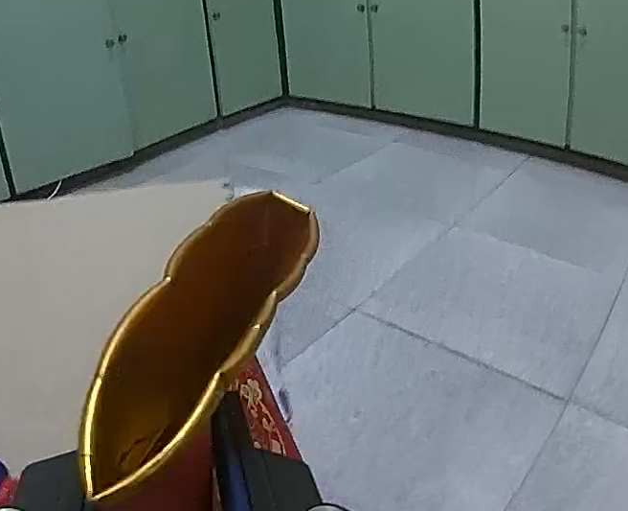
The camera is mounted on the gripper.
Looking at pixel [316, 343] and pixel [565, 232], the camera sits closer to pixel [316, 343].
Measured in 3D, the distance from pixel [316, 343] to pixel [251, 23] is 5 feet.
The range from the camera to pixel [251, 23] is 8 feet.
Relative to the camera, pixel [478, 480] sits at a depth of 3 feet.
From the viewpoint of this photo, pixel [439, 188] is 6 feet away.
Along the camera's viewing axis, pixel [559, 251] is 5 feet out.
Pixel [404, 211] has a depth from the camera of 5 feet.
